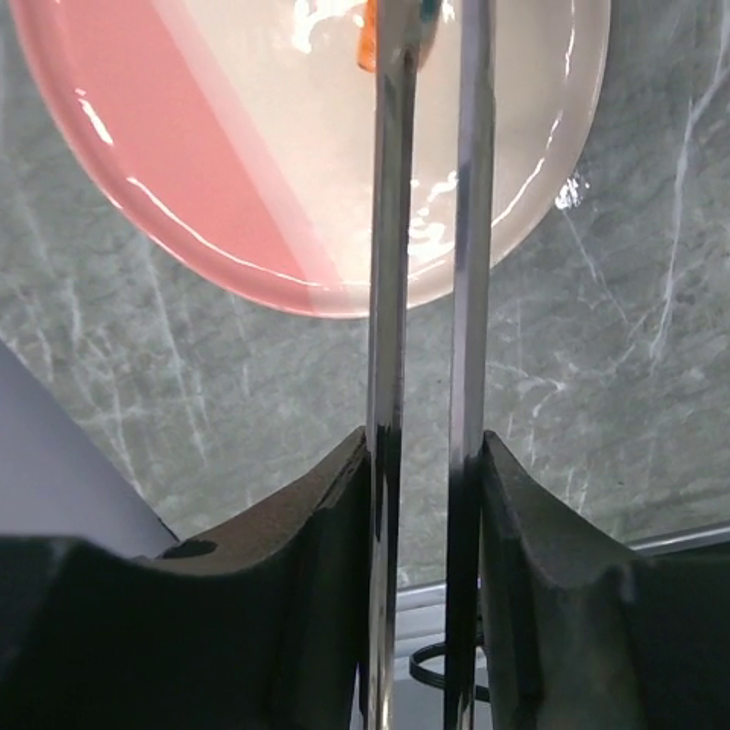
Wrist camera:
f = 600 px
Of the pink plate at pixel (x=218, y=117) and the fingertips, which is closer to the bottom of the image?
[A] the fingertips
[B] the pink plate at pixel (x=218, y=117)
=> A
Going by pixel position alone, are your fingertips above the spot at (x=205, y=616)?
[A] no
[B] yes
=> B
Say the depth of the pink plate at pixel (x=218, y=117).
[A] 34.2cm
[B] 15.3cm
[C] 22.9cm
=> C
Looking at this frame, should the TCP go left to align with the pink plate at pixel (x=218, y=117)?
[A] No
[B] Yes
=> B
